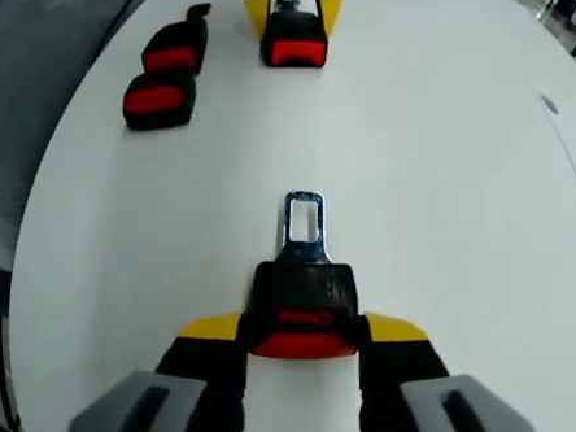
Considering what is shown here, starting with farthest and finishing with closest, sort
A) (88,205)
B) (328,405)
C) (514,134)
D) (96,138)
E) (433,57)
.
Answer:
(433,57) > (514,134) > (96,138) > (88,205) > (328,405)

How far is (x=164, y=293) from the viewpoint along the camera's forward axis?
0.449 ft

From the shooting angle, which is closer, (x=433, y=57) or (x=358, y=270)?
(x=358, y=270)

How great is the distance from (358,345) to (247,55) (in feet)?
0.77

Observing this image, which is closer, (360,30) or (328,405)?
(328,405)

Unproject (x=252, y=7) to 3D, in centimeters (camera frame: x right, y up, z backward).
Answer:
(-3.1, 17.7, -18.3)

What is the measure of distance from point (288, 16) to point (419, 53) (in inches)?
5.81

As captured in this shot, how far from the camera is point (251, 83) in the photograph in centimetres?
19.8

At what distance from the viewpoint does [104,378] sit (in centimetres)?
11.3

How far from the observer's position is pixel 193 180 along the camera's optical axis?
163 millimetres

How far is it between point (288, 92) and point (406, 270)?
15.2 cm

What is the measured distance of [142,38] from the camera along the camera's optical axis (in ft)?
0.75

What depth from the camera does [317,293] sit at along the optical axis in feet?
0.38

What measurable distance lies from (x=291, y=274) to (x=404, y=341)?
0.191 feet

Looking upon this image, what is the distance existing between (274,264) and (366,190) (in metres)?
0.08

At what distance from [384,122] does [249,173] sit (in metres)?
0.11

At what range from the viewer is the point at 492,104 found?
0.22 m

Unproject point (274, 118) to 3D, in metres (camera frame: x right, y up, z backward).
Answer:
(-0.010, 0.068, -0.185)

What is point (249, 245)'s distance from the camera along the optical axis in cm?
15.0

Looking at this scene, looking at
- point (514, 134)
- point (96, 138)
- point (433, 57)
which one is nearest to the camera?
point (96, 138)

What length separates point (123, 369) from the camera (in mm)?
117

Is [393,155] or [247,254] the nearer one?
[247,254]

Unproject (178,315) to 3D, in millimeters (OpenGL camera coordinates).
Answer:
(-59, -55, -133)
